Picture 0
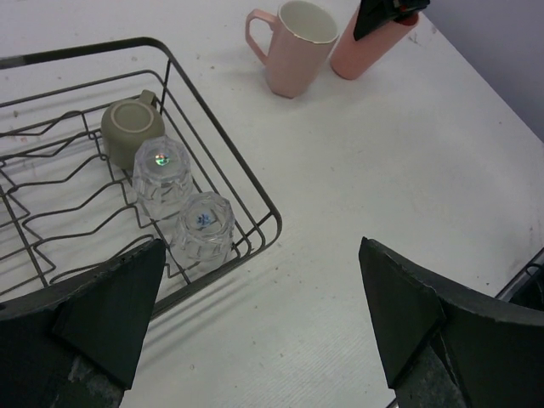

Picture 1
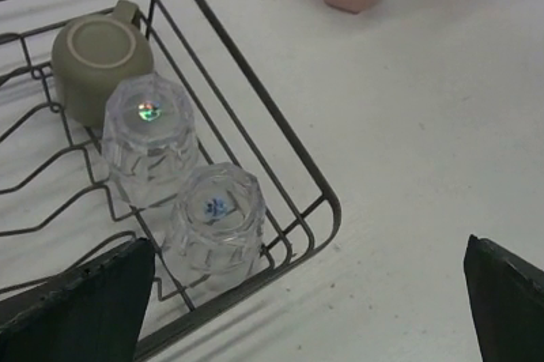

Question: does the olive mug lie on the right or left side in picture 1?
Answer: left

